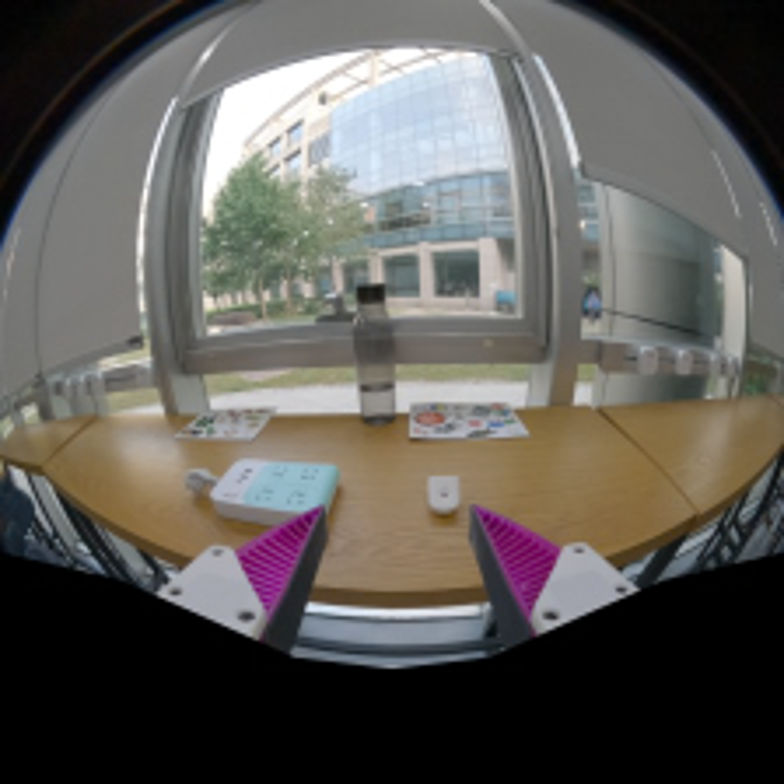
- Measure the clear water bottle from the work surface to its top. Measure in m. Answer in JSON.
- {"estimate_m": 0.239}
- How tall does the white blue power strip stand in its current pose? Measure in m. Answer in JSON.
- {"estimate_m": 0.032}
